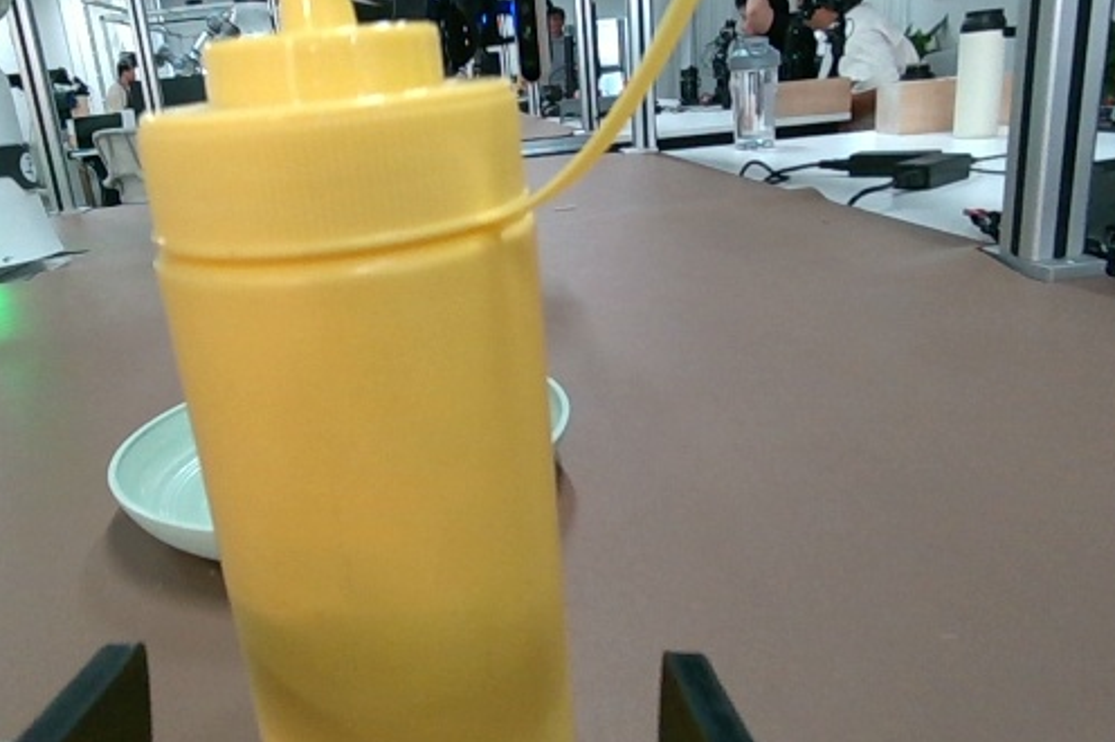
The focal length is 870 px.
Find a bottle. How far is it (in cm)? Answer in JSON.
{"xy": [354, 304], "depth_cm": 12.1}
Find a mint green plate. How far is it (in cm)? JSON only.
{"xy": [153, 475], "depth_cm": 37.7}
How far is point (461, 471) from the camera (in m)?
0.135
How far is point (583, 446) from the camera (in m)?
0.396
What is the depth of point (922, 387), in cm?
42.5
